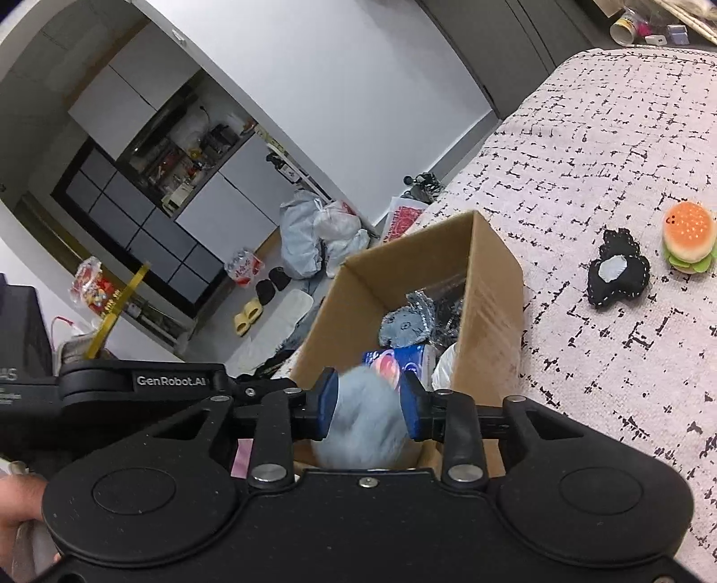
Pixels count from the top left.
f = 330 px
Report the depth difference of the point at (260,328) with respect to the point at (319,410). 5.2 feet
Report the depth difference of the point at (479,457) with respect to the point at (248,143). -6.7 feet
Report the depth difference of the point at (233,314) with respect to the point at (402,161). 2.6 feet
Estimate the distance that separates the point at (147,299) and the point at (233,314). 3.7 feet
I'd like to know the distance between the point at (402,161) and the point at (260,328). 3.6 feet
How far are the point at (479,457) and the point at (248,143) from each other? 8.1 feet
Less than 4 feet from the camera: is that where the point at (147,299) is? no
